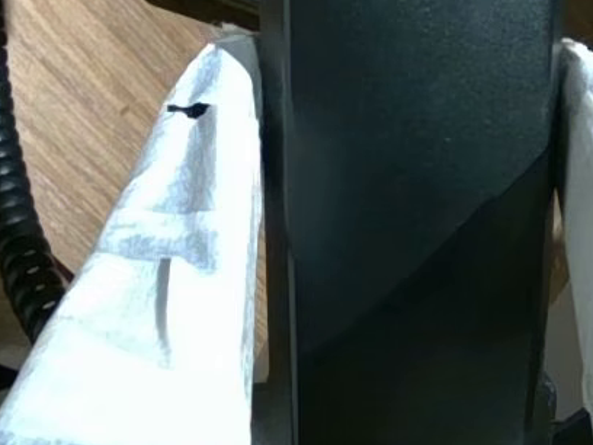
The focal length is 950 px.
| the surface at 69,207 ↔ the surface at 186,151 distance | 25.5 cm |
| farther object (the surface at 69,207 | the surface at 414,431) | The surface at 69,207 |
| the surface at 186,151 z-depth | 8.3 cm |
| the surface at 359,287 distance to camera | 9.8 cm |
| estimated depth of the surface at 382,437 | 10.3 cm |
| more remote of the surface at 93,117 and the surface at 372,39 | The surface at 93,117 |
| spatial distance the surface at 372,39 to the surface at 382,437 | 4.2 cm |
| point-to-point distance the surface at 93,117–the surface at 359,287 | 25.4 cm |
